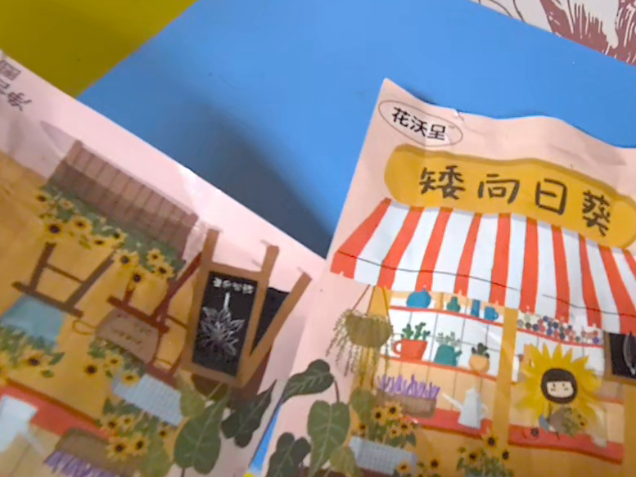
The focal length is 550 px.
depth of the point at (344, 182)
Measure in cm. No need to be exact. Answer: 20 cm
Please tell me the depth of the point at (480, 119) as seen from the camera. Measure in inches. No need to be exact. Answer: 8 in
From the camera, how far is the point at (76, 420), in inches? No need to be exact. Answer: 5 in
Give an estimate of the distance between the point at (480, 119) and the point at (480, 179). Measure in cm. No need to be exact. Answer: 3 cm
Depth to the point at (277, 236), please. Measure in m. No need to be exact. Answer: 0.17 m
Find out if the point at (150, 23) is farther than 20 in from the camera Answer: No
